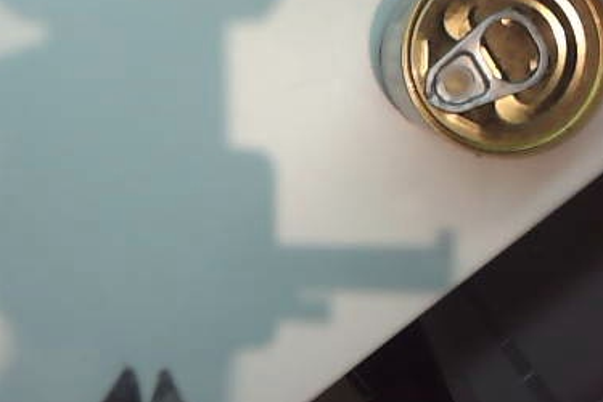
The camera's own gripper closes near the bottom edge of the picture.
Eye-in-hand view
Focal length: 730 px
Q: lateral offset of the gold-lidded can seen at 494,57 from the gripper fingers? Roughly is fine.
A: right 3 inches
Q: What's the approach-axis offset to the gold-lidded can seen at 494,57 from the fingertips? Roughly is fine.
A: 4 inches
